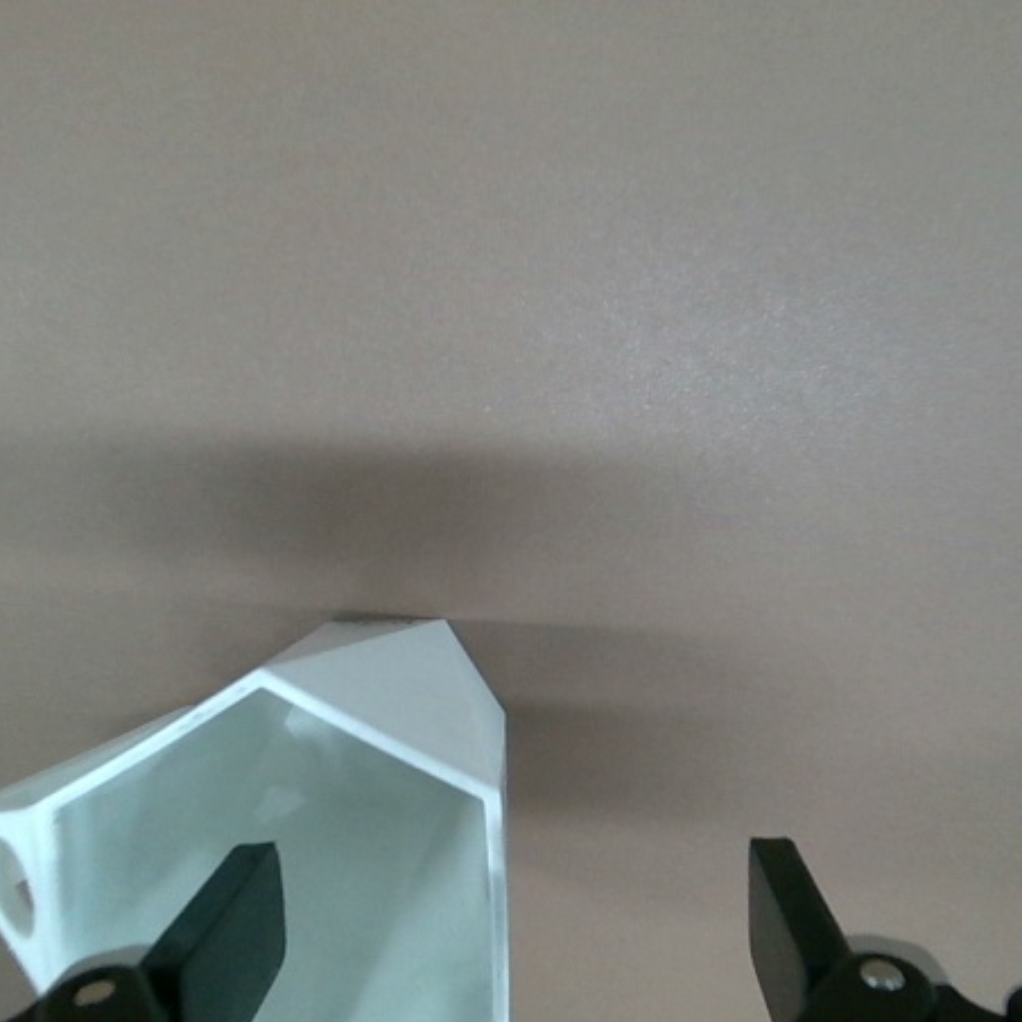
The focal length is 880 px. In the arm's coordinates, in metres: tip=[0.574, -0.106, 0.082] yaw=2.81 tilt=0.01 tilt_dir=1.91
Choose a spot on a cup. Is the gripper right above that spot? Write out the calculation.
Cup: at (333, 837)
Going straight down, the gripper lands at: (515, 864)
Offset right in the image ≈ -0.053 m
Offset up in the image ≈ -0.026 m (measured parallel to the ground, though from here the point appears above the landing spot)
Image right, in the arm's axes = (cos(yaw), sin(yaw)) = (cos(2.81), sin(2.81)) = (-0.946, 0.326)
Image up, in the arm's axes = (-sin(yaw), cos(yaw)) = (-0.326, -0.946)
Move = offset right × image right + offset up × image up = -0.053 × (-0.946, 0.326) + (-0.026) × (-0.326, -0.946) = (0.059, 0.007) m
Goal = tip + move = (0.574, -0.106) + (0.059, 0.007) = (0.633, -0.099) m
Distance to move = √(0.059² + 0.007²) = 0.059 m
Lined up (within 0.02 m)? 0.059 ≥ 0.02, so no
